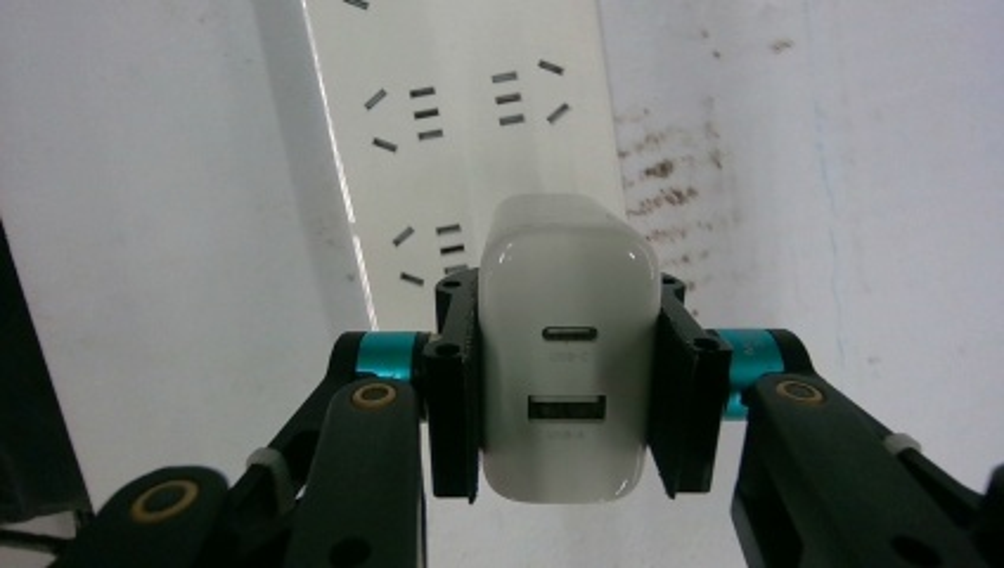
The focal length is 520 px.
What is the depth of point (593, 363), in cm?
8.9
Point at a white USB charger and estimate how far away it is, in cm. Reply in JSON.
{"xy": [569, 356], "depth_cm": 8.8}
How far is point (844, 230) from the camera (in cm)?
19.1
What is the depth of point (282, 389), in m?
0.197
